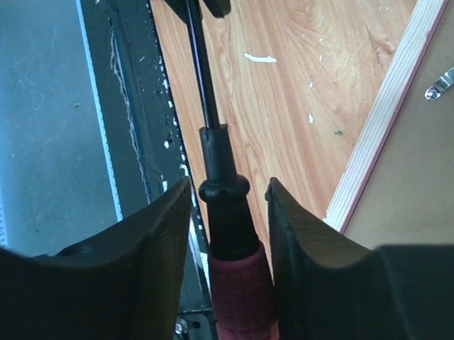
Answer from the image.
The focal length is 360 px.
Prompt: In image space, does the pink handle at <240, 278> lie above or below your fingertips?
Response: below

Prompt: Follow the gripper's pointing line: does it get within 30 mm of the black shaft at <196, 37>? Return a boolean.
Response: false

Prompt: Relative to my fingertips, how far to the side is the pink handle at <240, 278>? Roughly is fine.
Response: 5 mm right

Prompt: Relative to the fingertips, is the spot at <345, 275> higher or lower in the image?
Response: lower

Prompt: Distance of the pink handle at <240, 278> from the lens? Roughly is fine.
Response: 110 mm

